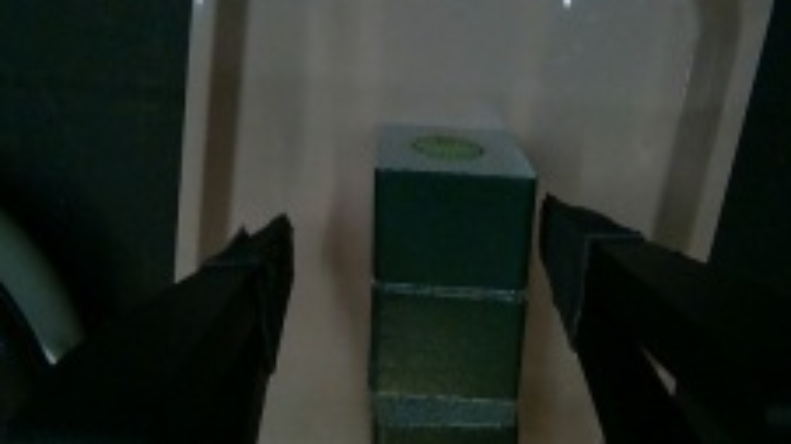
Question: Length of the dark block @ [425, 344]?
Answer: 3 cm

